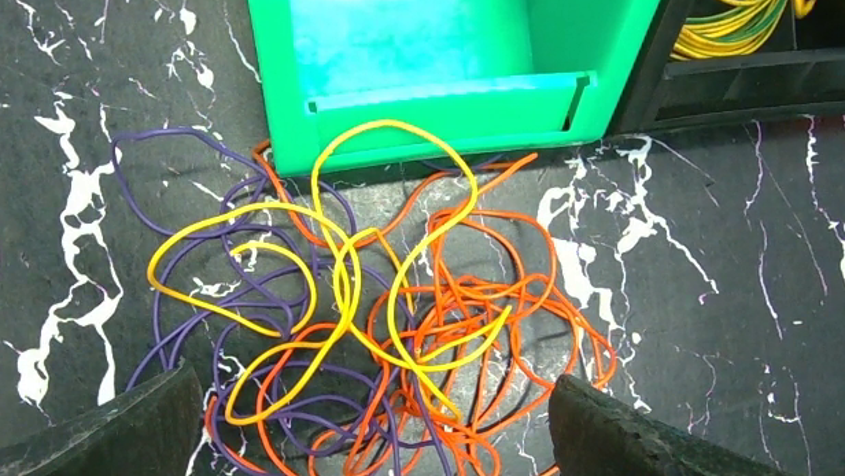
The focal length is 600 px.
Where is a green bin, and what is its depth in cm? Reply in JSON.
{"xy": [484, 58], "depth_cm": 23.6}
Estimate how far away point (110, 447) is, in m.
0.102
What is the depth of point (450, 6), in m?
0.234
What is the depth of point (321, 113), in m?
0.185
